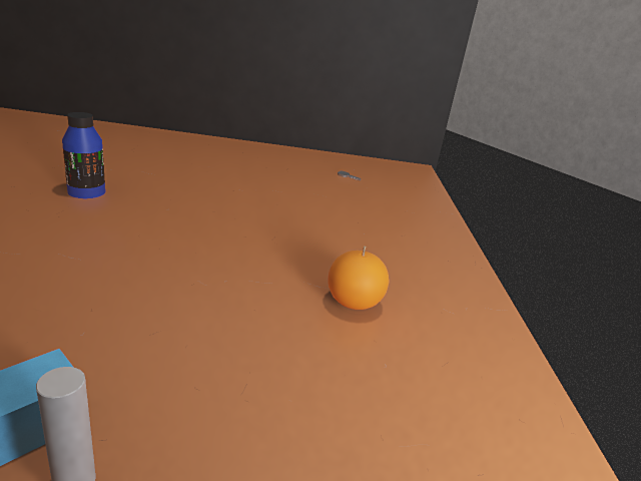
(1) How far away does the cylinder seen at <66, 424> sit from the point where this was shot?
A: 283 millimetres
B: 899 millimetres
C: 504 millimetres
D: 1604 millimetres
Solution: A: 283 millimetres
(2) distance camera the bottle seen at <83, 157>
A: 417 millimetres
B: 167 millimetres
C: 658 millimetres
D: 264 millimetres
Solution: C: 658 millimetres
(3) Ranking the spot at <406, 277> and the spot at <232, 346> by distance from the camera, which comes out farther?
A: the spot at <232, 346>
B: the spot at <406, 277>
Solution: B: the spot at <406, 277>
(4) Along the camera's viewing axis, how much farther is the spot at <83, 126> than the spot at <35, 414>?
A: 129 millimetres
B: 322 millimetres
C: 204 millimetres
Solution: B: 322 millimetres
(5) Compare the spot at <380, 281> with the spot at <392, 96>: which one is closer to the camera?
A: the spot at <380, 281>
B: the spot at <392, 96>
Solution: A: the spot at <380, 281>
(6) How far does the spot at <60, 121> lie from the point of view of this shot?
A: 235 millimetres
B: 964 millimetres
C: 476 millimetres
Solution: B: 964 millimetres
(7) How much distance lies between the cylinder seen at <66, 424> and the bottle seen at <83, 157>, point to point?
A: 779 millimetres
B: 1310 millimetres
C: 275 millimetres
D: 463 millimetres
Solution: D: 463 millimetres
